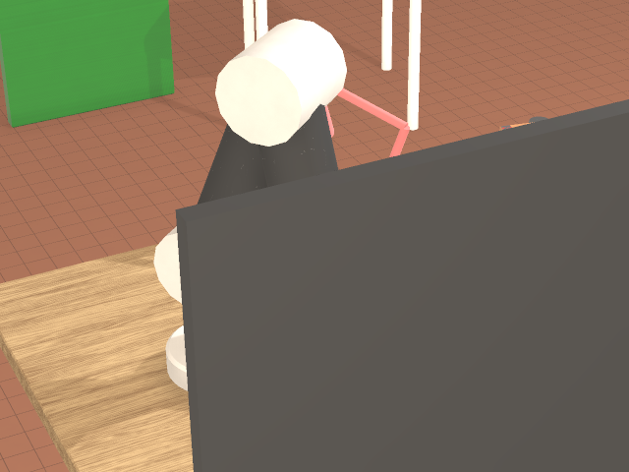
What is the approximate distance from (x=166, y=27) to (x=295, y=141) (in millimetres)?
2453

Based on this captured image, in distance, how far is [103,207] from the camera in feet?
11.39

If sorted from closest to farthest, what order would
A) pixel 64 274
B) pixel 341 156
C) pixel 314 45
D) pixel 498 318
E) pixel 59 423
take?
pixel 498 318 < pixel 314 45 < pixel 59 423 < pixel 64 274 < pixel 341 156

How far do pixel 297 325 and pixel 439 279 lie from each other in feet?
0.41

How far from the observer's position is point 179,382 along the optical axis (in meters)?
1.75

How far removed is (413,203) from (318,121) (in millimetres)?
439

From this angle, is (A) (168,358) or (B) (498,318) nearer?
(B) (498,318)

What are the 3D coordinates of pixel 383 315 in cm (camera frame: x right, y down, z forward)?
(5.4, 6.2, 115.6)

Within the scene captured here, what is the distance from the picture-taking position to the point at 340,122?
12.635ft

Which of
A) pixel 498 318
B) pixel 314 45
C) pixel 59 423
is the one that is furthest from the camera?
pixel 59 423

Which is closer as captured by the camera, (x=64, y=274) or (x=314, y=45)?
(x=314, y=45)

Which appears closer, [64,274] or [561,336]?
[561,336]

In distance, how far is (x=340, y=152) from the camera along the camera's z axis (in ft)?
12.14

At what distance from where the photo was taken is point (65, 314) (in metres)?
1.90

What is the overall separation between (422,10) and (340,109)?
29.21 inches

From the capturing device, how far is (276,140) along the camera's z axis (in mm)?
1532

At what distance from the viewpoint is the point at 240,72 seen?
151.3 cm

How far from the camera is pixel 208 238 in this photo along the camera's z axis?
1049mm

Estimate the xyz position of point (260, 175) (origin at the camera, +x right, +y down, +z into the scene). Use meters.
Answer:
(-0.058, -0.065, 1.596)

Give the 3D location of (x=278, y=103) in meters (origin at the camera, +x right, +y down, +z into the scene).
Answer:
(-0.036, -0.134, 1.509)

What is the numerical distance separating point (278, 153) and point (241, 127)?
0.160 feet

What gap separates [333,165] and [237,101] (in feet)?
0.40

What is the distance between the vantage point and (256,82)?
150.9 cm
